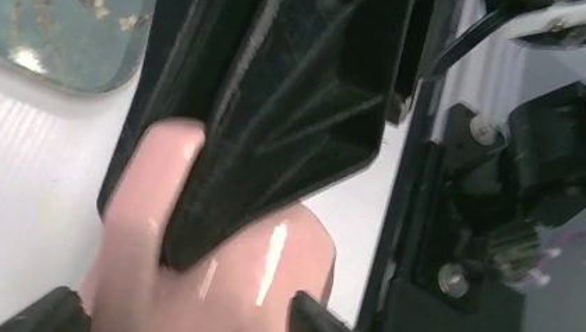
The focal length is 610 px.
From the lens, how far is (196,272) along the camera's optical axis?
0.527 ft

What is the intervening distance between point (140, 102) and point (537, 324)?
50.9 centimetres

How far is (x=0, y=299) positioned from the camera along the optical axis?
33.2cm

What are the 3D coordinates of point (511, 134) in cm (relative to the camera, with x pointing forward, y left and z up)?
(49.1, -16.2, 2.2)

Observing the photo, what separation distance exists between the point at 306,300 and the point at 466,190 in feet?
1.40

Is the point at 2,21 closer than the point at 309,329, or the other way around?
the point at 309,329

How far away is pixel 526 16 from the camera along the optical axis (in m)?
0.26

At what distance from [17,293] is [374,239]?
0.932ft

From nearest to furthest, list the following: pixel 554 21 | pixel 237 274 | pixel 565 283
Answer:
pixel 237 274 < pixel 554 21 < pixel 565 283

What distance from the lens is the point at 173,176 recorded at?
0.478 feet

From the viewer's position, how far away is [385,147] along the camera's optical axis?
0.55 m

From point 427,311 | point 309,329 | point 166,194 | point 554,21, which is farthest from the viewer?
point 427,311

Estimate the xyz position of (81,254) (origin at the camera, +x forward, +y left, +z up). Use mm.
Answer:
(369, 135, -56)

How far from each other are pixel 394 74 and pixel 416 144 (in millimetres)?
397

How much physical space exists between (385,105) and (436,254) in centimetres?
35.8

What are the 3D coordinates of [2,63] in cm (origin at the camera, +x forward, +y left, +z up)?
(38.4, 19.2, 6.9)

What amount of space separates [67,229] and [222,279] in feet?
0.80

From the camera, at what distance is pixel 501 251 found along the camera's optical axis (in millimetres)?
543

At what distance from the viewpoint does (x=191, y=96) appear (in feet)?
0.54

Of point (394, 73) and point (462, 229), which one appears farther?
point (462, 229)

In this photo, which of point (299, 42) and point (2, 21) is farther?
point (2, 21)

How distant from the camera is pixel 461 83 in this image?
0.64 m

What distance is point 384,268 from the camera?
0.50m
